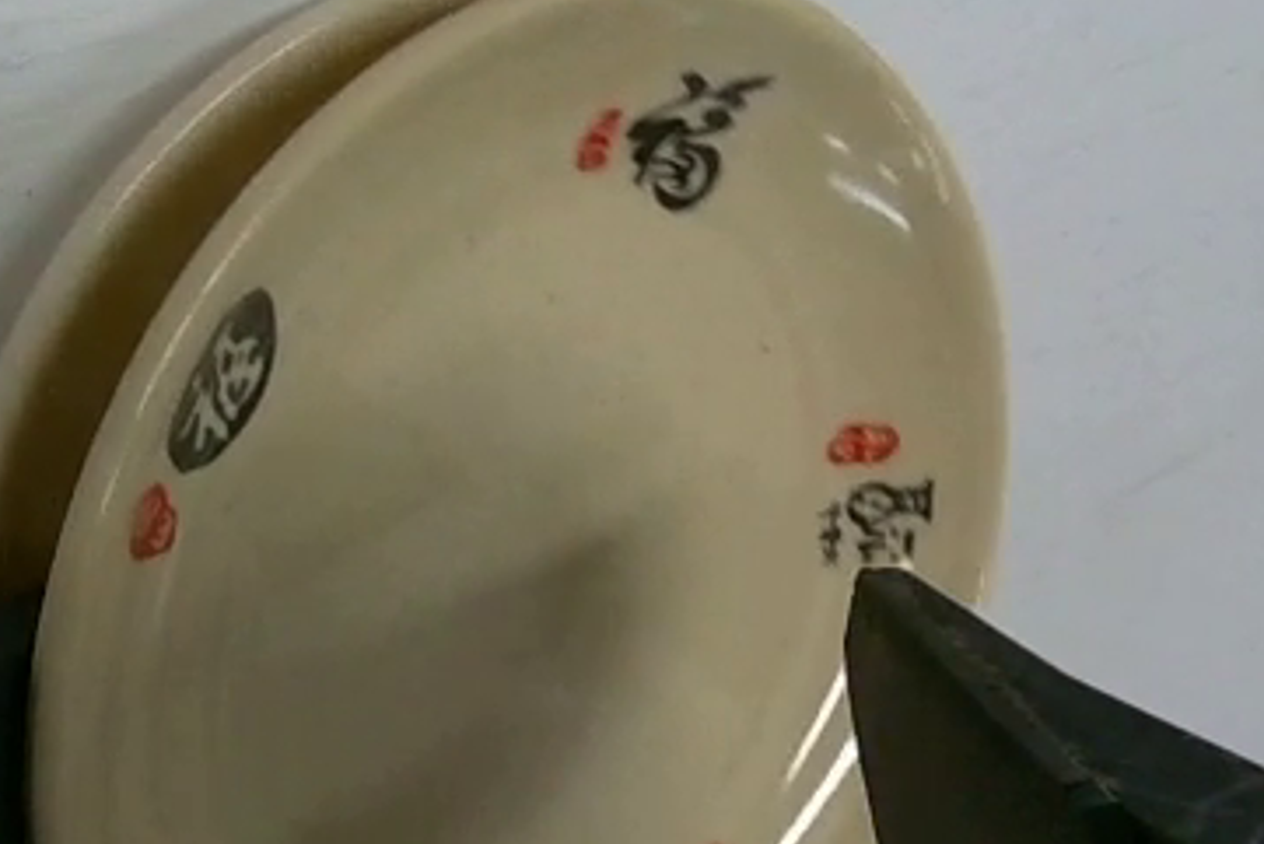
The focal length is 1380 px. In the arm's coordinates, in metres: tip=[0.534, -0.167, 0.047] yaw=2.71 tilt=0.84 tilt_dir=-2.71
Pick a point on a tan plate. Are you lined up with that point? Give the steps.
Tan plate: pixel (449, 814)
Spot straight below the gripper: (412, 552)
Error right in the image ≈ 0.003 m
Error up in the image ≈ -0.036 m
Image right, in the arm's axes = (cos(yaw), sin(yaw)) = (cos(2.71), sin(2.71)) = (-0.908, 0.418)
Image up, in the arm's axes = (-sin(yaw), cos(yaw)) = (-0.418, -0.908)
Move = error right × image right + error up × image up = 0.003 × (-0.908, 0.418) + (-0.036) × (-0.418, -0.908) = (0.012, 0.034) m
New position = tip + move = (0.534, -0.167) + (0.012, 0.034) = (0.546, -0.133) m
Length of the move = √(0.012² + 0.034²) = 0.036 m
Lined up (within 0.02 m)? 0.036 ≥ 0.02, so no
